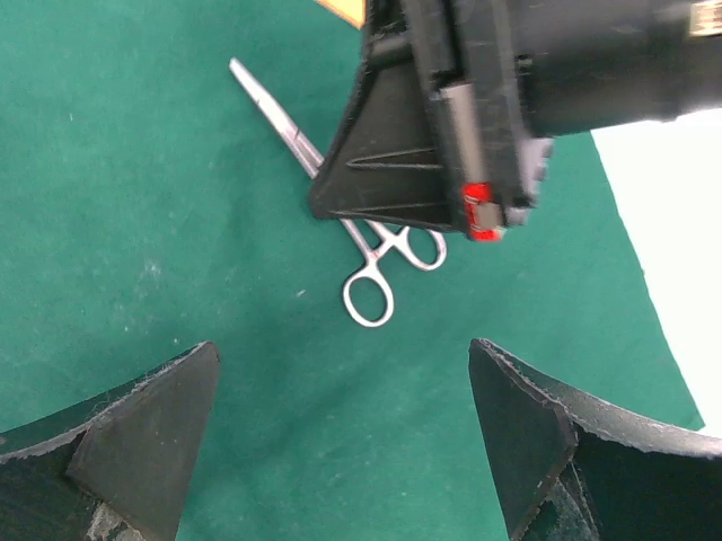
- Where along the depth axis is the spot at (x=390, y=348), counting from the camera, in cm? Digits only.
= 22.2
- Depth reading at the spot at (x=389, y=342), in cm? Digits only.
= 22.2
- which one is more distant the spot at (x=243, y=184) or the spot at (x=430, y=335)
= spot at (x=430, y=335)
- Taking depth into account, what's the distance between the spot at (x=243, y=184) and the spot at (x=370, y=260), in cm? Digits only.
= 7.1
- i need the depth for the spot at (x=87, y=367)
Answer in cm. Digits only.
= 16.5
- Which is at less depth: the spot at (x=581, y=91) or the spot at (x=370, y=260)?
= spot at (x=581, y=91)
